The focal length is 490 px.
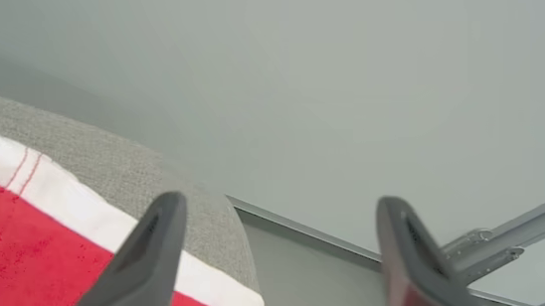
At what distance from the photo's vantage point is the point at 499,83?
58.1 cm

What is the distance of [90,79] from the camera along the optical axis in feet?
1.843

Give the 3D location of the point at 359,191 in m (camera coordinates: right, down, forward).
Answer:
(0.133, 0.058, 0.742)

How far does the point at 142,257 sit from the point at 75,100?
543 mm

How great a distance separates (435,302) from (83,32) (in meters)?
0.513

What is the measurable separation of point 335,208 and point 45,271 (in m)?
0.604

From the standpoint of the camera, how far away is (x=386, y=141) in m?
0.657

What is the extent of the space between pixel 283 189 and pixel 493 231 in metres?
0.378

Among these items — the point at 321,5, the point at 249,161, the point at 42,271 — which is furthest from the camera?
the point at 249,161

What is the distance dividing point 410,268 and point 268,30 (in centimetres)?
46.5

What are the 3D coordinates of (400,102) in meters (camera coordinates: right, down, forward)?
(0.158, -0.062, 0.603)

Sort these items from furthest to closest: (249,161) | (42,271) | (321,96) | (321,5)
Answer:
1. (249,161)
2. (321,96)
3. (321,5)
4. (42,271)

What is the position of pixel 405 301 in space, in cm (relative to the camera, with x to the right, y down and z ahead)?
(2.3, 2.6, 8.2)

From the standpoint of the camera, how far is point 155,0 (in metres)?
0.491

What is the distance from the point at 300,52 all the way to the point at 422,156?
25.2 cm

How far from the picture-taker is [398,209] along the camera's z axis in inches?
3.87

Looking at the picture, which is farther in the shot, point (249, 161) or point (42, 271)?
point (249, 161)

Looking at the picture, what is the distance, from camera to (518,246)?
0.777 m

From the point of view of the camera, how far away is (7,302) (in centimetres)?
19.0

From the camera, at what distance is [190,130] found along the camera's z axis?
633mm

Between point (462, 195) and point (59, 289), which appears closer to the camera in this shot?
point (59, 289)

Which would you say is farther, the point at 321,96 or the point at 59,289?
the point at 321,96

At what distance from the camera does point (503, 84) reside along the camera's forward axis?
583mm
